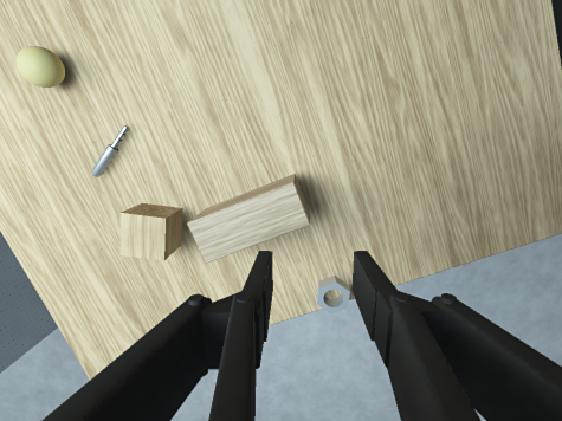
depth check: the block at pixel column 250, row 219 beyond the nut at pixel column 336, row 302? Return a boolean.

False

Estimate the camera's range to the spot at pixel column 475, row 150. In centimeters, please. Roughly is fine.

Around 36 cm

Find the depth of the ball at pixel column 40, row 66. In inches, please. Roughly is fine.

Around 13 in

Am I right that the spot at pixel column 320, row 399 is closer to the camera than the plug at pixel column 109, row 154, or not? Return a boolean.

False

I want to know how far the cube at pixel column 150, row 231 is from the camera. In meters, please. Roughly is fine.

Around 0.35 m

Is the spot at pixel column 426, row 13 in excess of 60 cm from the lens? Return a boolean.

False

